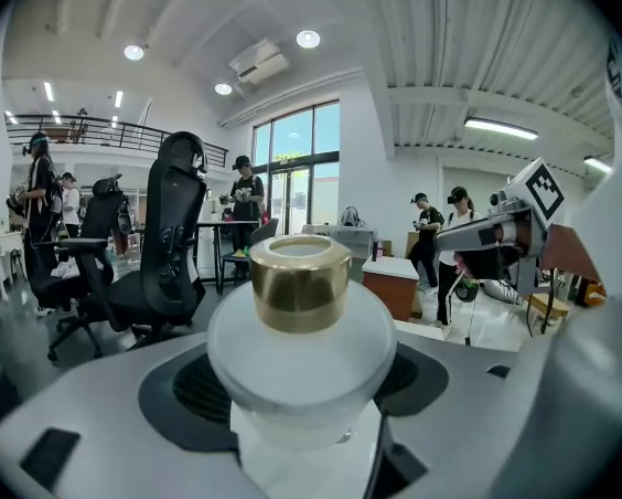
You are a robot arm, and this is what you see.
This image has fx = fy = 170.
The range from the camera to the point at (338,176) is 3.94 m.
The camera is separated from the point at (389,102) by 1.48 m.
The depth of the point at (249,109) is 4.04 m.
